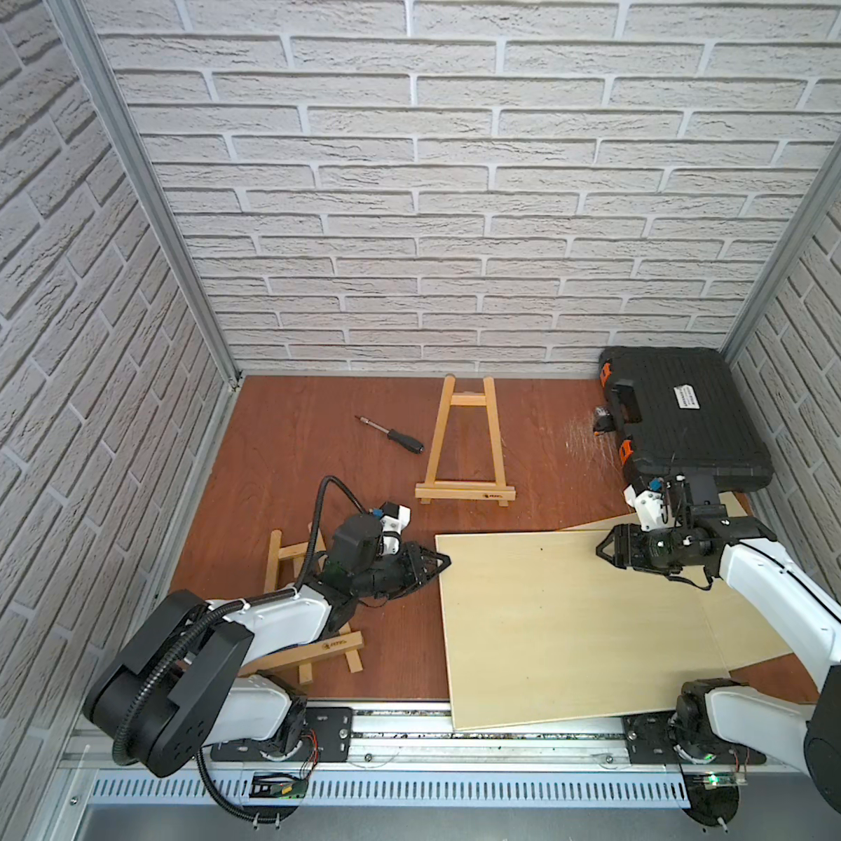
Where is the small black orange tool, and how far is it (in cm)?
(603, 422), 113.1 cm
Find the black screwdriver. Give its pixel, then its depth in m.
(410, 443), 1.090 m
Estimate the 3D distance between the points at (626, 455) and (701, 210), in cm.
48.7
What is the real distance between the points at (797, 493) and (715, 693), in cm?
52.0
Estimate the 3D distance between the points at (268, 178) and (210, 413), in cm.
55.1
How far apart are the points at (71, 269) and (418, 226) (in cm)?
56.7
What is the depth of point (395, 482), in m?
1.033
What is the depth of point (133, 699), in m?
0.433
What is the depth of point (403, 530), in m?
0.834
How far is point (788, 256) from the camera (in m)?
0.982
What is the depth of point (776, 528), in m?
1.039
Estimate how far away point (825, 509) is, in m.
0.907
